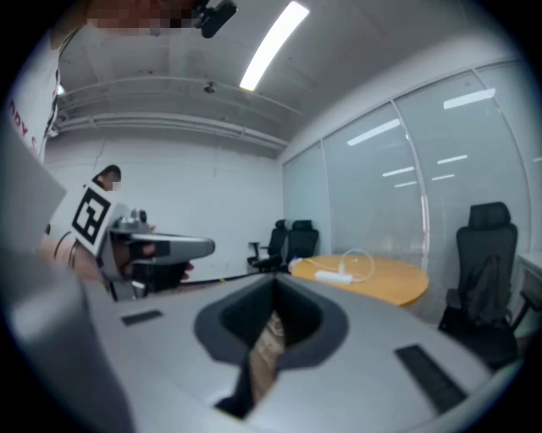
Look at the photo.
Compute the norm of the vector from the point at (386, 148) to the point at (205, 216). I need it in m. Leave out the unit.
2.67
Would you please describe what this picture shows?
A fisheye view from a gripper shows a white-walled room with a round table, black office chairs, glass partitions and people at the left beside another device.
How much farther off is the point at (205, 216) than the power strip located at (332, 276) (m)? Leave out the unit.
1.38
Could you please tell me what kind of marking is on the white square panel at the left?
A black-and-white fiducial marker
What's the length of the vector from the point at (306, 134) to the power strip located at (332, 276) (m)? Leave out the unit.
2.16
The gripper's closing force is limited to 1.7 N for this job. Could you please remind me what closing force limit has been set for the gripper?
The closing force limit is set to 1.7 N.
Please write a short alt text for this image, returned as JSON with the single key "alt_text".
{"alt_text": "Fisheye view past a grey gripper into an office with a round table, black chairs and frosted glass panels"}
